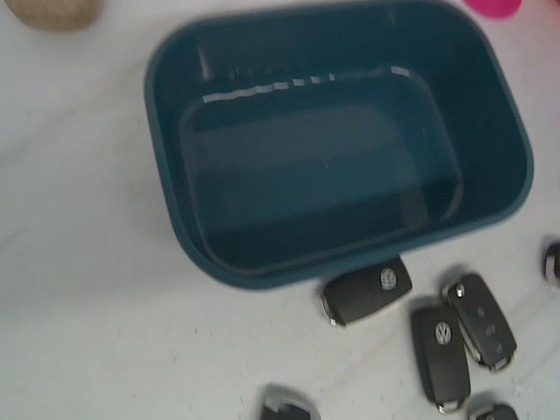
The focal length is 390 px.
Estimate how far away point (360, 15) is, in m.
0.273
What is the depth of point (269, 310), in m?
0.271
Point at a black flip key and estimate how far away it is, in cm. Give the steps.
Position in the image: (435, 321)
Endpoints: (418, 364), (465, 353)
Apparent size = √((465 - 418)² + (364 - 353)²) = 48 px
Physical size ≈ 3.5 cm
Depth = focal length · physical size / apparent size = 390 · 3.5 / 48 = 28.4 cm
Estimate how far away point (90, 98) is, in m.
0.277
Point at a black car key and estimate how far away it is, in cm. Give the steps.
Position in the image: (358, 293)
Endpoints: (324, 308), (407, 272)
Apparent size = √((407 - 324)² + (308 - 272)²) = 90 px
Physical size ≈ 6.6 cm
Depth = focal length · physical size / apparent size = 390 · 6.6 / 90 = 28.6 cm
